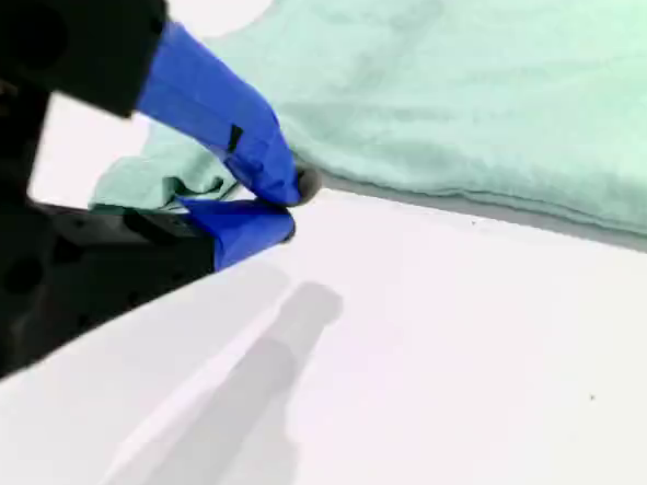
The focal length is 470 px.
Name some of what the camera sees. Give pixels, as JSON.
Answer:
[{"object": "t-shirt", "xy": [458, 87]}]

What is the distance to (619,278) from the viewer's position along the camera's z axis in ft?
0.346

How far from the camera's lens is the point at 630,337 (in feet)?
0.312

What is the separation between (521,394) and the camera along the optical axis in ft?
0.319

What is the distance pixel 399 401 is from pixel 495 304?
35mm

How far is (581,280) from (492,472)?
0.169 ft

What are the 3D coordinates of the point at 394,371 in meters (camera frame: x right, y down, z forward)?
(0.018, 0.035, 0.115)

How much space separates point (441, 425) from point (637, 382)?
3.8 centimetres

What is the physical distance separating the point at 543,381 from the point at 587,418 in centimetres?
1.1

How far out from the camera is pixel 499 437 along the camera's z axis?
0.307ft

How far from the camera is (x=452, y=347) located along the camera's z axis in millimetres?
113

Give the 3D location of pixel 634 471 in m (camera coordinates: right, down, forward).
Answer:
(0.052, 0.042, 0.080)

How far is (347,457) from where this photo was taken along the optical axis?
106 mm

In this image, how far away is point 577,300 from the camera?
107 millimetres

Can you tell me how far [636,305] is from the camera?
0.099 meters
